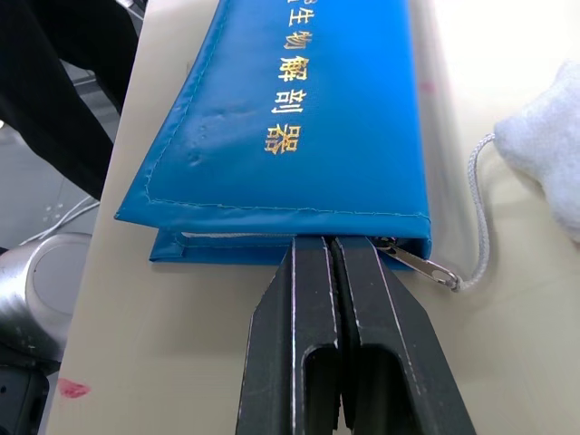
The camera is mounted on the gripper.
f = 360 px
Q: Camera-to-spot at pixel (419,101) range? (Unit: inches) Round it.
A: 5 inches.
Q: The spot at pixel (143,246) — depth? (Unit: inches) Round it.
A: 5 inches.
Q: Would the spot at pixel (96,304) be more than 2 inches from the camera in this shot? (Y/N)
A: Y.
Q: Give the 3D distance separating the spot at pixel (556,175) and the spot at pixel (419,101). (Unit: inches) Round it.
A: 2 inches.
Q: How far does the camera sit from the spot at pixel (419,188)? (Unit: inches) Round it.
A: 4 inches.
Q: If I'm looking through this camera, how far away is the spot at pixel (415,239)? (Unit: inches) Round it.
A: 4 inches.
